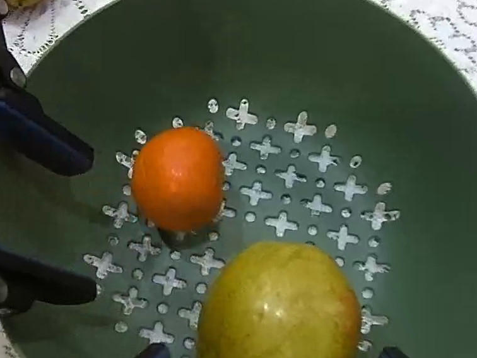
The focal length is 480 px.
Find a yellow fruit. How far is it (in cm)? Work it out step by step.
Position in the image: (280, 315)
Endpoints: (201, 312), (355, 346)
Span in the image = sqrt((355 - 201)**2 + (346 - 312)**2) = 158 px
Actual span ~ 5.9 cm
Depth = focal length * actual span / span in the image = 480 * 5.9 / 158 = 17.9 cm
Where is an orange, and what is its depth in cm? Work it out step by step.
Position in the image: (178, 170)
Endpoints: (174, 230), (180, 127)
Span in the image = sqrt((180 - 174)**2 + (230 - 127)**2) = 103 px
Actual span ~ 4.5 cm
Depth = focal length * actual span / span in the image = 480 * 4.5 / 103 = 21.0 cm
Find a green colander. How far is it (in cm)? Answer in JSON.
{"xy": [361, 147], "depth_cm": 24.0}
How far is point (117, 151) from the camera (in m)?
0.221
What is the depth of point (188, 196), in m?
0.197
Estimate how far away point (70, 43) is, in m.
0.166
